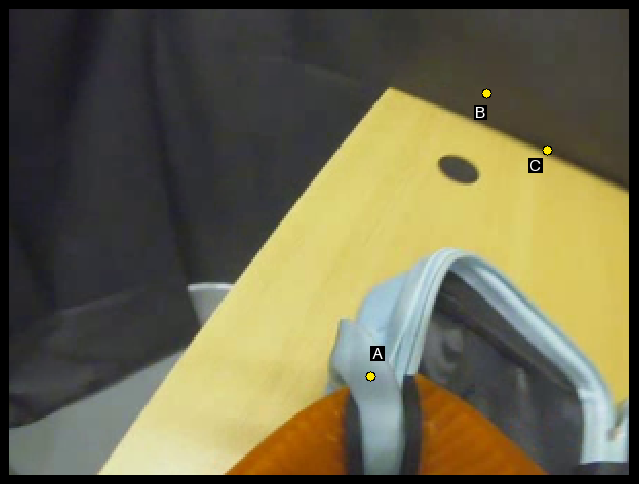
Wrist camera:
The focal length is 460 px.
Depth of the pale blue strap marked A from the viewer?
13.0 cm
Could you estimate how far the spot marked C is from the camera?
58.4 cm
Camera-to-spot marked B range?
55.5 cm
